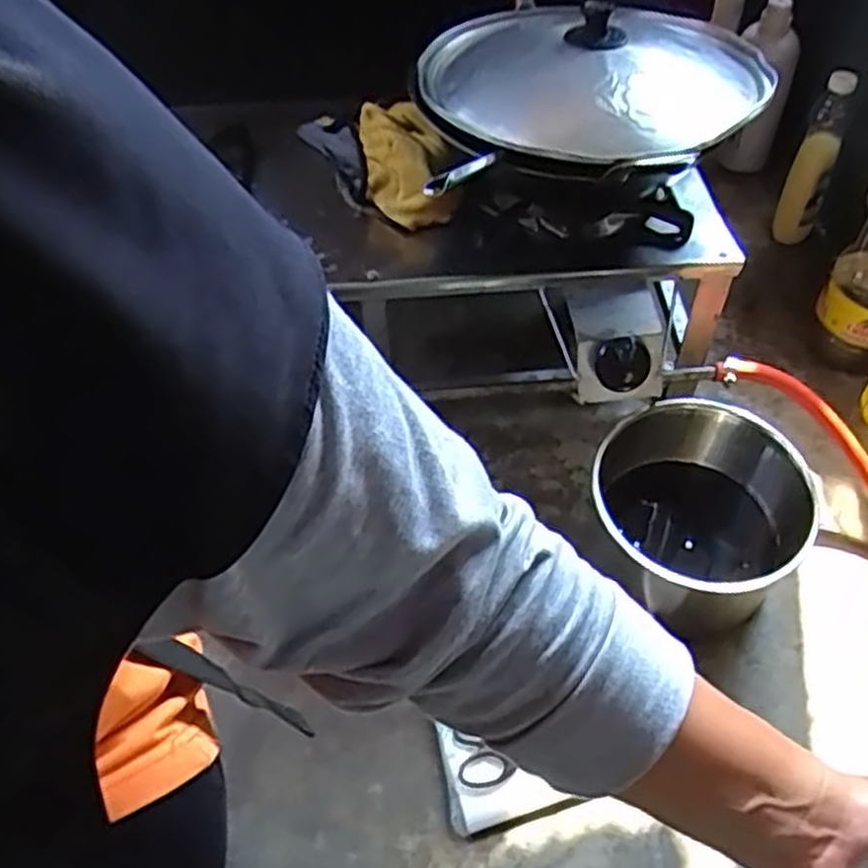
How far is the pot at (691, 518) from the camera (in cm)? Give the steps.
Edges: (697, 397), (697, 638)
Real size ≈ 22.4 cm
Size in pixels = 638 - 397 = 241 px
Focal length ≈ 780 px
Depth = focal length · real size / size in pixels = 780 · 22.4 / 241 = 72.5 cm
